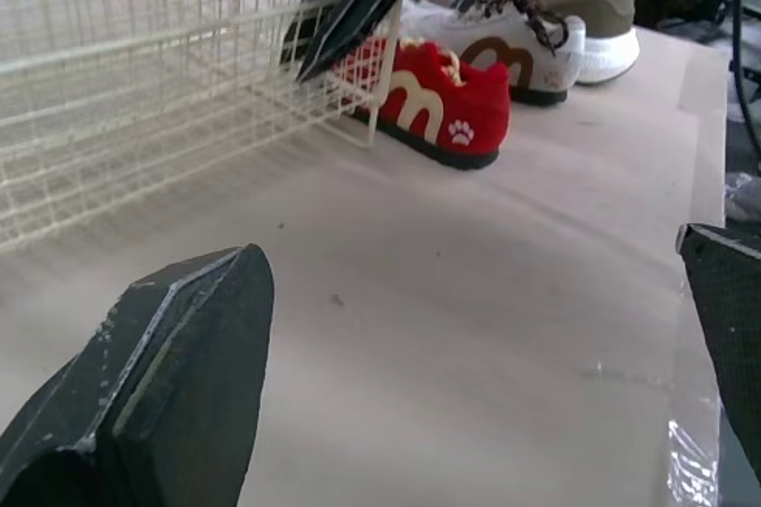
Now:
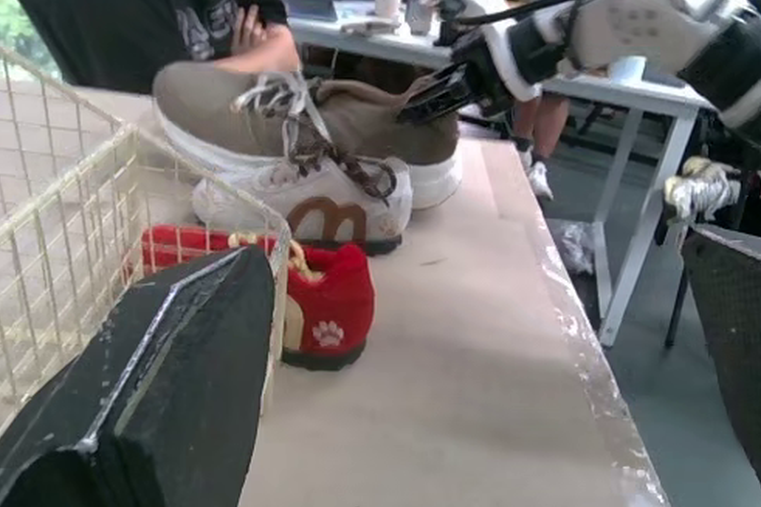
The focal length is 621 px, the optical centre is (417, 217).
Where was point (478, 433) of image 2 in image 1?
[564, 244]
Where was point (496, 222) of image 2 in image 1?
[671, 111]
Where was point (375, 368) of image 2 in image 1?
[497, 179]
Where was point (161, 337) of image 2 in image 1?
on the gripper
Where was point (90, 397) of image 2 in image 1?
on the gripper
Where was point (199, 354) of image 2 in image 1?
on the gripper
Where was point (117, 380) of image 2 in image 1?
on the gripper
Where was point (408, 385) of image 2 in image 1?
[519, 197]
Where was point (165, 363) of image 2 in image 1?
on the gripper
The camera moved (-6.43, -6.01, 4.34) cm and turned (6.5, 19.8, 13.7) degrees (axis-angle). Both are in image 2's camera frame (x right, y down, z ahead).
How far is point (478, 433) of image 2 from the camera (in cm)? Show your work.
In image 1: (564, 244)
Lens distortion: small
With the camera's turn undone = (564, 244) rotated by (-6.5, -19.8, -13.7) degrees = (359, 304)
Parallax in y = 304 - 433 = -129 px
Pixels from centre = 304 - 217 = 87 px
Depth = (focal length * move down - pixels from centre * move ahead) / parallax = (621 * (-6.01) - 87 * 4.34) / (-129) = (-3732.21 - 377.58) / (-129) = -4109.79 / (-129) = 31.9 cm
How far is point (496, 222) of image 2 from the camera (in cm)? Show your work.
In image 1: (671, 111)
Lens distortion: small
With the camera's turn undone = (671, 111) rotated by (-6.5, -19.8, -13.7) degrees = (422, 159)
Parallax in x = 422 - 496 = -74 px
Pixels from centre = 422 - 417 = 5 px
Depth = (focal length * move right - pixels from centre * move ahead) / parallax = (621 * (-6.43) - 5 * 4.34) / (-74) = (-3993.03 - 21.7) / (-74) = -4014.73 / (-74) = 54.3 cm
